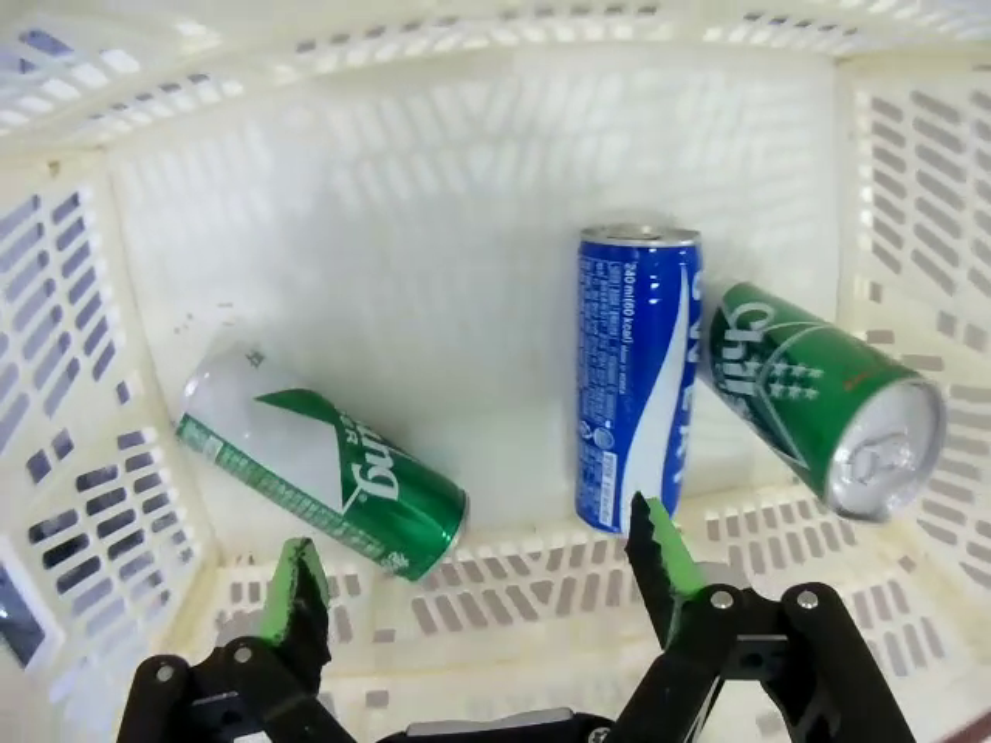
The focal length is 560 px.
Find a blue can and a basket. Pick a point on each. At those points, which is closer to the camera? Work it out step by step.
Blue can: pixel (638, 270), depth ≈ 19.6 cm
Basket: pixel (363, 181), depth ≈ 22.6 cm
Depths: 19.6 < 22.6
Answer: blue can
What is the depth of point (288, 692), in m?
0.09
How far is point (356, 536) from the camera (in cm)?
23.0
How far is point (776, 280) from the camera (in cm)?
25.0
